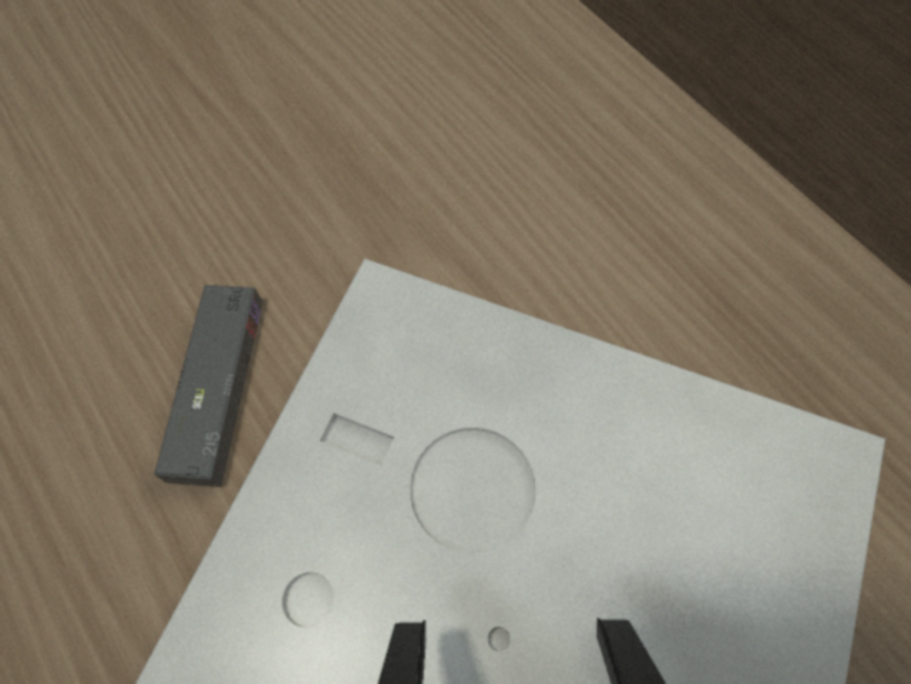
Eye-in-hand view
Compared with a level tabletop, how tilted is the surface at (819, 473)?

0°

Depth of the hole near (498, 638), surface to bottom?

4 mm

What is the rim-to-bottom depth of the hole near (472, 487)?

3 mm

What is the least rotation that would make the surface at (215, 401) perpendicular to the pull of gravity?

0°

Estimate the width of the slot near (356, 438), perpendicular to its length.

9 mm

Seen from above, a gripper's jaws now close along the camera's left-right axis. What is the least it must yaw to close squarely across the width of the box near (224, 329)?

8°

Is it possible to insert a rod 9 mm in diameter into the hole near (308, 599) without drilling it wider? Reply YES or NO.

YES

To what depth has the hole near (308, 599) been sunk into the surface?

3 mm

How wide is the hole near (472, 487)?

36 mm

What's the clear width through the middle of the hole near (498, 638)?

6 mm

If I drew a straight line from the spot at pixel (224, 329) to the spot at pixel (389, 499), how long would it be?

76 mm

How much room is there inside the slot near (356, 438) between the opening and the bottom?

4 mm

